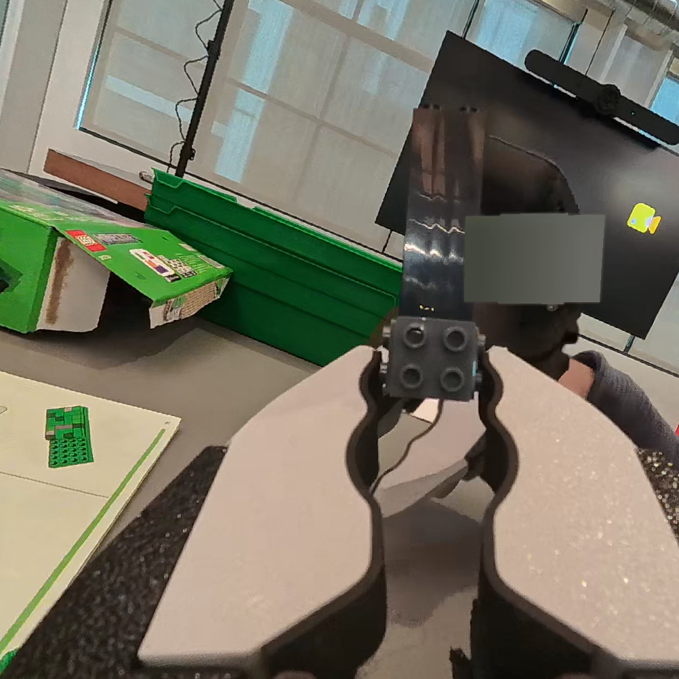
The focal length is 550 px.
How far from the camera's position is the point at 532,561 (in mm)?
68

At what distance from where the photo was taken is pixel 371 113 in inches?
165.42

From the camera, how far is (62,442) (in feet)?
0.930

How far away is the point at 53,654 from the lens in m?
0.066

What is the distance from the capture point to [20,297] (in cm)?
40.0

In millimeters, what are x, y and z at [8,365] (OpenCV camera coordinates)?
(-186, 20, 358)

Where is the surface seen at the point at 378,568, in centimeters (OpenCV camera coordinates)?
(0.6, 3.1, 7.1)

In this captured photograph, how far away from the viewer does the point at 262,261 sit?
60.1cm

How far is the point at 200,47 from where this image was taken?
4.207 metres

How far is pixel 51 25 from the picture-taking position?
13.283ft

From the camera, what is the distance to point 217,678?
60mm

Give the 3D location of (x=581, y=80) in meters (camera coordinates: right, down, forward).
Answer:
(1.203, -1.229, 2.615)
